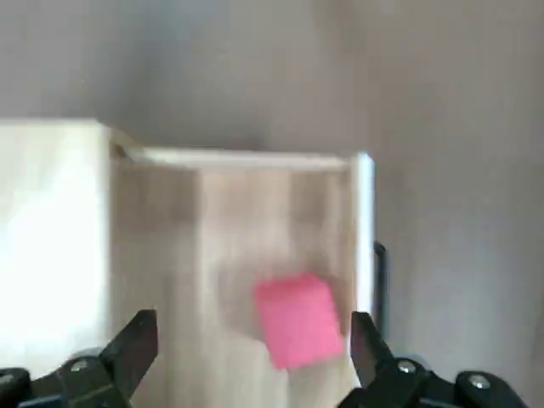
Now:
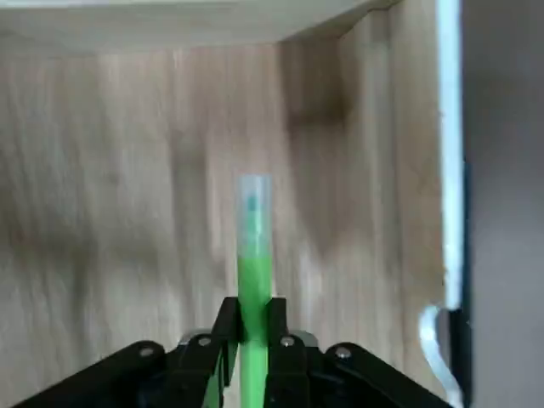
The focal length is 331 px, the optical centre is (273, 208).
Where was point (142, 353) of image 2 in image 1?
on the gripper
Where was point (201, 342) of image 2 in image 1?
on the gripper
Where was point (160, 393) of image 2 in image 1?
on the gripper
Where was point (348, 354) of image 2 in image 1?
on the gripper
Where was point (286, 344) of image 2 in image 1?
on the gripper
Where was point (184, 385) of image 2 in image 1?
on the gripper
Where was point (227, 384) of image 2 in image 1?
on the gripper
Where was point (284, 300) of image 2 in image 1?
on the gripper
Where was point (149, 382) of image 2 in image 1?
on the gripper
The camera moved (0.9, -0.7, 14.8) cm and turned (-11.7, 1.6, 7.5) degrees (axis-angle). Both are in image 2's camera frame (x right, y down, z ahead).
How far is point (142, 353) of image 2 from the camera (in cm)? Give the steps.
Match in image 1: it moves with the camera, so can't triangulate
Estimated depth ~ 10.2 cm
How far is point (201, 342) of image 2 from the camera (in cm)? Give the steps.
Match in image 1: it moves with the camera, so can't triangulate
Estimated depth ~ 10.9 cm
